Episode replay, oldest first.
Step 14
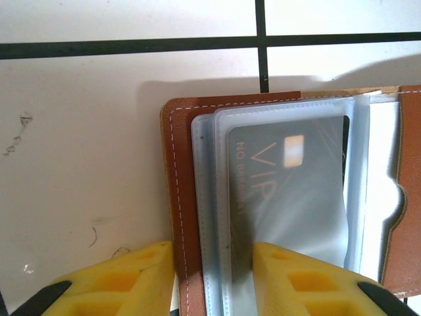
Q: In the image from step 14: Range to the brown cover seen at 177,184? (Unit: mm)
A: Roughly 83 millimetres.
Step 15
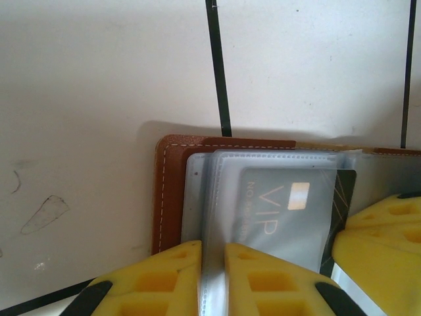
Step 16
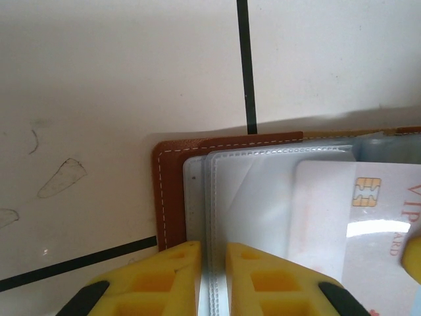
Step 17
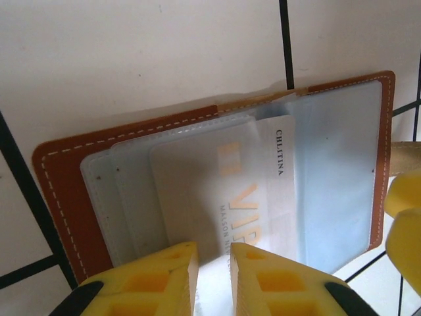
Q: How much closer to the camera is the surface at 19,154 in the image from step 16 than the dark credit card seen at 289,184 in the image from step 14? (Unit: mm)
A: 20 millimetres.
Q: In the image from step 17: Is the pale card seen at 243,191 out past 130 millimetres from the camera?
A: No.
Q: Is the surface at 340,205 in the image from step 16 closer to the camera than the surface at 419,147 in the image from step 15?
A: Yes.
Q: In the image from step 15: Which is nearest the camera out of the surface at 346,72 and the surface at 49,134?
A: The surface at 49,134.
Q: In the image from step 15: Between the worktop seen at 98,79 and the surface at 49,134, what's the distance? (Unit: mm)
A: Roughly 22 millimetres.
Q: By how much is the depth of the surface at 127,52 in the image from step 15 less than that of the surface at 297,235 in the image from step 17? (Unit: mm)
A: 35 millimetres.
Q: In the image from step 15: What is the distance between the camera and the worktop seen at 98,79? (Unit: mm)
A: Roughly 79 millimetres.
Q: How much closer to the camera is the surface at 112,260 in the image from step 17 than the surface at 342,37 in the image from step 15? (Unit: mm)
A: 24 millimetres.
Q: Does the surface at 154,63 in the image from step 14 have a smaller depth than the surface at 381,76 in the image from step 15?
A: Yes.
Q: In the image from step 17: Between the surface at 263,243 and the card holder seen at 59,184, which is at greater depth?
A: The surface at 263,243.
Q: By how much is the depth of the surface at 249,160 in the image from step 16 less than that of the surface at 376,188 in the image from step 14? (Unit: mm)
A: 21 millimetres.
